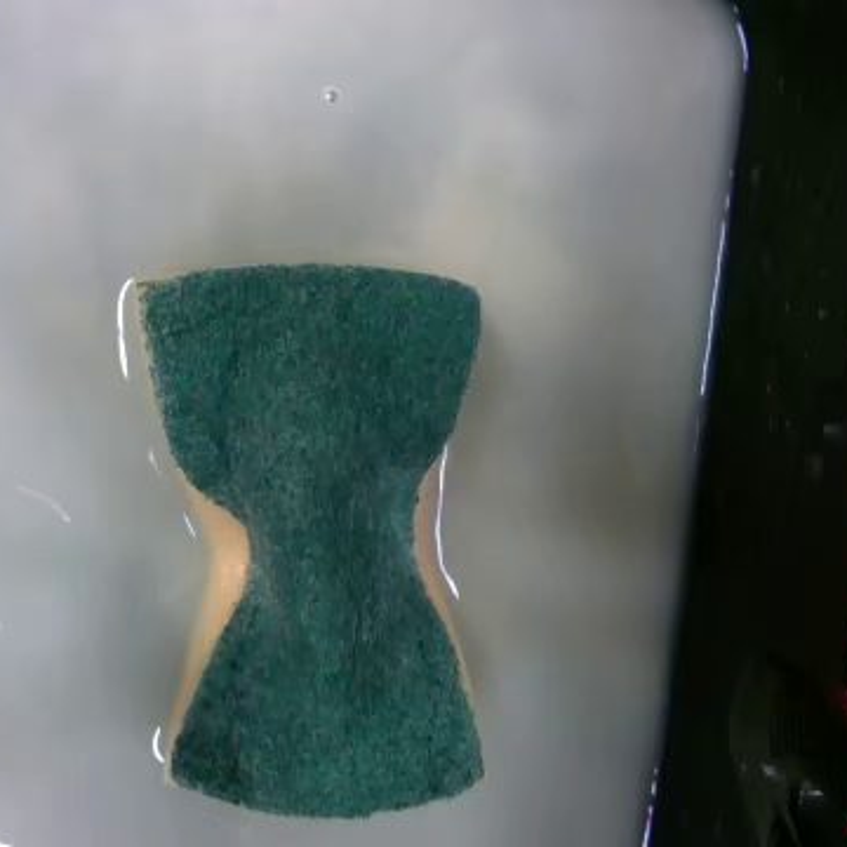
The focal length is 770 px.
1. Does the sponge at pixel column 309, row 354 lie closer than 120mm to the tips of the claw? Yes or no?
yes
